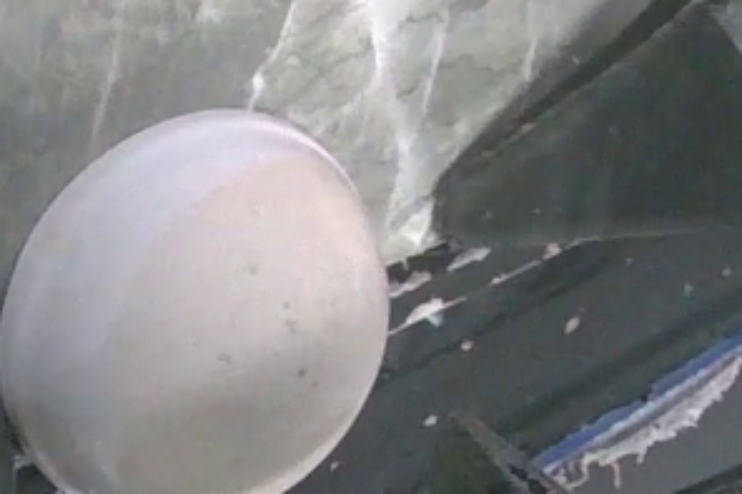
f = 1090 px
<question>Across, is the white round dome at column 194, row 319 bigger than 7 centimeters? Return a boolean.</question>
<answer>false</answer>
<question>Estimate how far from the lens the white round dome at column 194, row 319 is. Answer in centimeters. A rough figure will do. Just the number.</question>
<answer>14</answer>
